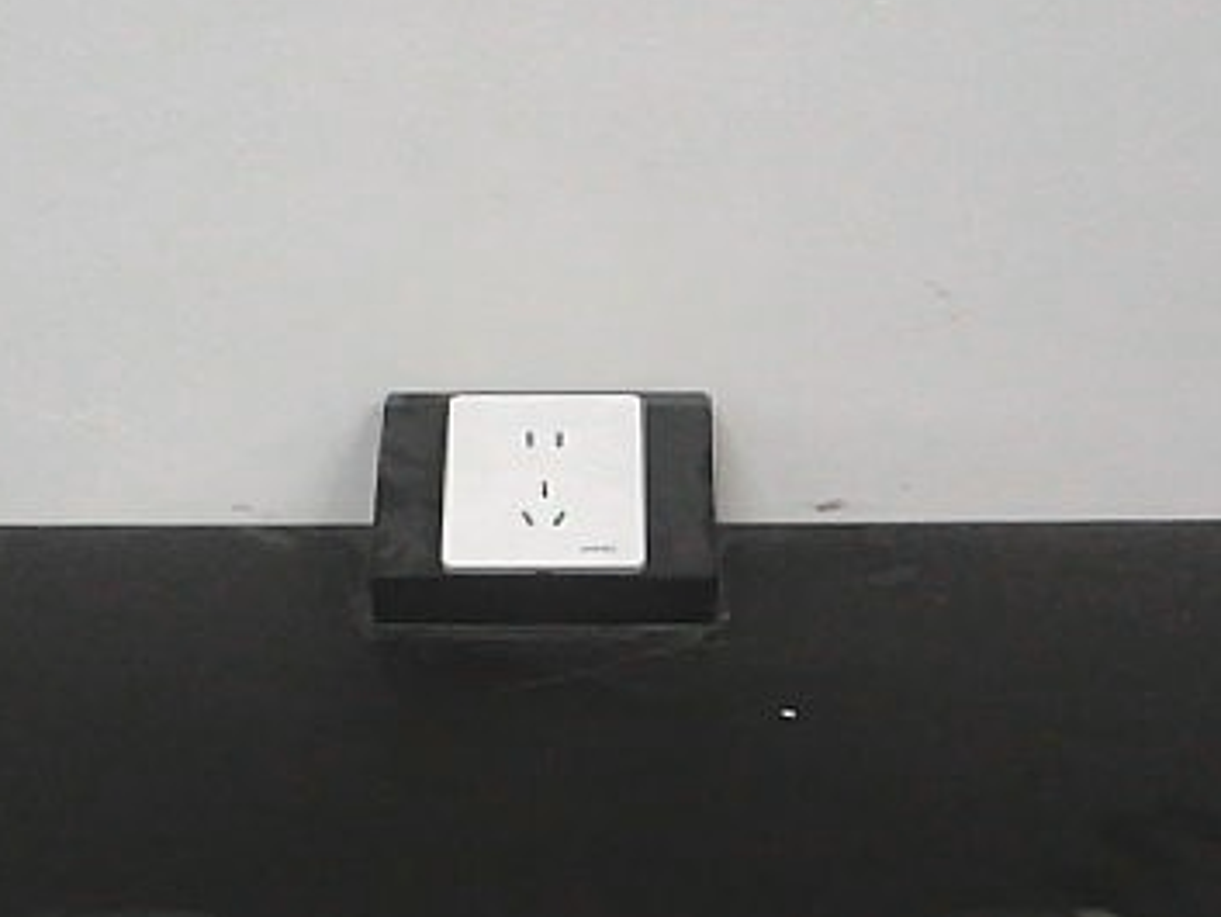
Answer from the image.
How broad is the wall socket box at pixel (530, 506)?

~146 millimeters.

